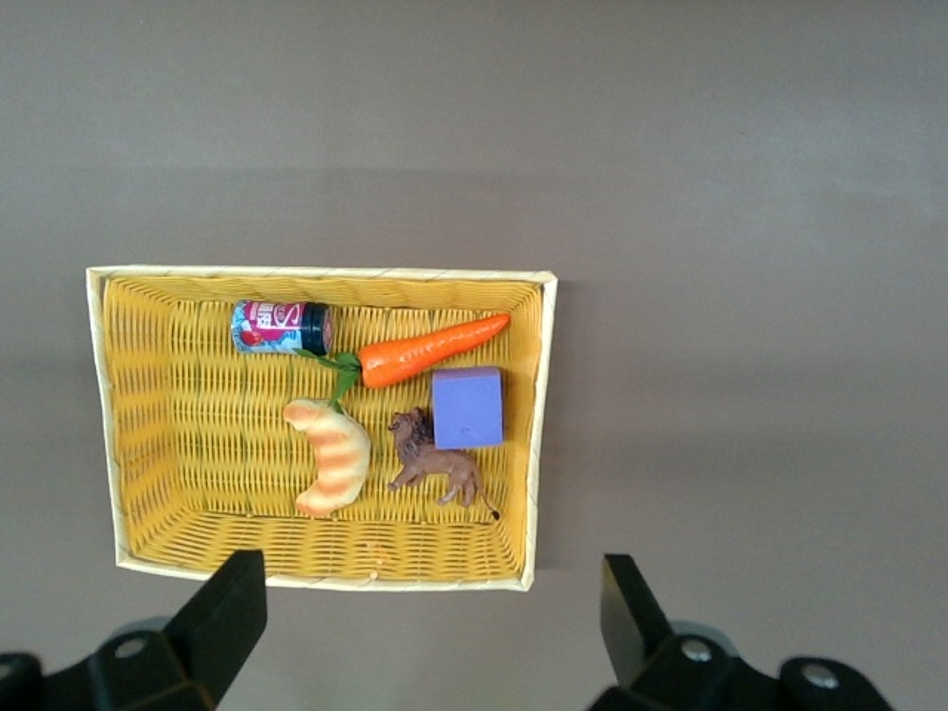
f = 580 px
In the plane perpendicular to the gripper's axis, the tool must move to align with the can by 17.1 cm left and 4.8 cm up.
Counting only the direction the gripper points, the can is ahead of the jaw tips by 34.1 cm.
